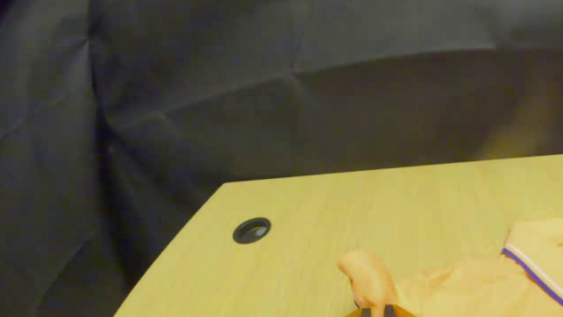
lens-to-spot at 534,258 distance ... 151 mm
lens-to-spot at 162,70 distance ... 528 mm
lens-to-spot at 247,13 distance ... 415 mm
